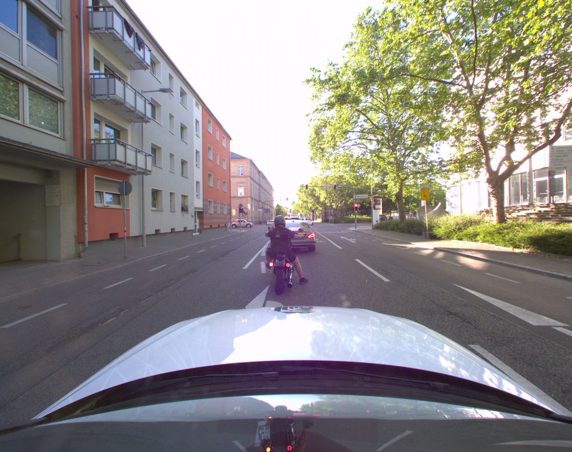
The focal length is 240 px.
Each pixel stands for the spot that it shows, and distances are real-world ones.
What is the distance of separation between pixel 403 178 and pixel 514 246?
477 inches

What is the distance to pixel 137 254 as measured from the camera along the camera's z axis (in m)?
11.0

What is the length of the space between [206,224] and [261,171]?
40.0m

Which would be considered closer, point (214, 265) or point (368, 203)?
point (214, 265)

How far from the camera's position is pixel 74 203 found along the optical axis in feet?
31.4

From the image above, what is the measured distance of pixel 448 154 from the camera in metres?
16.9

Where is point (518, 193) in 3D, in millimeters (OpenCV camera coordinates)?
(25647, -3537, 25458)

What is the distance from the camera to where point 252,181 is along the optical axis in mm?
51729

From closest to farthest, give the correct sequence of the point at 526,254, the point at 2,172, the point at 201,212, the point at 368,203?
1. the point at 2,172
2. the point at 526,254
3. the point at 201,212
4. the point at 368,203

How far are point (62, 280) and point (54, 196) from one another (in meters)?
4.23

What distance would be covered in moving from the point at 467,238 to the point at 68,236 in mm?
17818

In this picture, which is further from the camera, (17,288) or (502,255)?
(502,255)

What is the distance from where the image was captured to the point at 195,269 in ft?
25.2

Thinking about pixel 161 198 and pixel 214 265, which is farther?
pixel 161 198

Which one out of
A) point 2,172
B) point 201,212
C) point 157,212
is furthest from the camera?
point 201,212

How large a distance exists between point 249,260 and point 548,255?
10358 millimetres

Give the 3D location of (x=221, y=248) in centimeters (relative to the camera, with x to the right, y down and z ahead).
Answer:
(-350, 118, 1307)

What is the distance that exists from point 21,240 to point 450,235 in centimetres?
1968

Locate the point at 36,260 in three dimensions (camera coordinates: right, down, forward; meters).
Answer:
(-9.34, 1.27, 9.12)

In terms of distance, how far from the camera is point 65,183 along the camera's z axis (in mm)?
9148

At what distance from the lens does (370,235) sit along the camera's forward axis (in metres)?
20.4

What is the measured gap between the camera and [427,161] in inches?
791

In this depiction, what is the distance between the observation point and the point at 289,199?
171 ft
